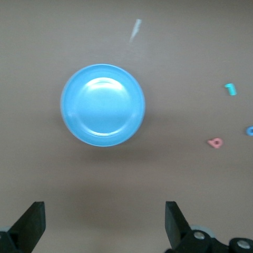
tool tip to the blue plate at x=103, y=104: 0.366 m
